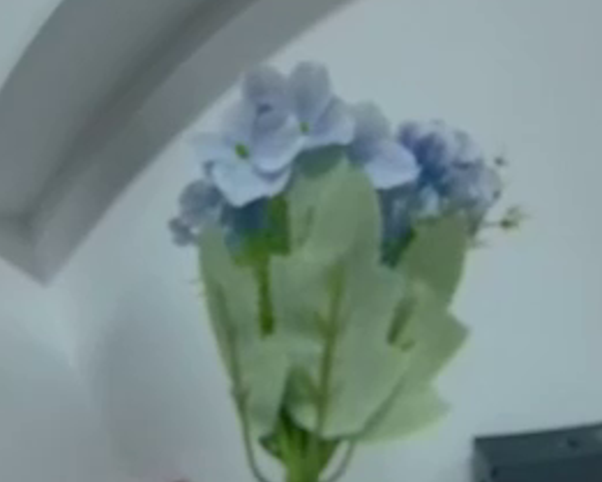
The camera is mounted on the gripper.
Of the spot at x=448, y=194 and the spot at x=552, y=164, which lies nearer to the camera? Reply in plain English.
It's the spot at x=448, y=194.

How much distance separates the camera from the blue flower at x=326, y=213? Reply in plain English.
10 centimeters.

Order the spot at x=317, y=201 and the spot at x=483, y=478 by distance to the camera: which is closest? Reply in plain English.
It's the spot at x=317, y=201.

How far away does the spot at x=379, y=340 sit from the point where this was shot? Reply in plain English.
Somewhere near 10 centimeters.

If I'm looking through this camera, how far away is the spot at x=211, y=254? Reply in plain English.
It's 11 centimeters away.

Camera-to-spot at x=358, y=74 range? Reply in plain English.
38 centimeters or so.

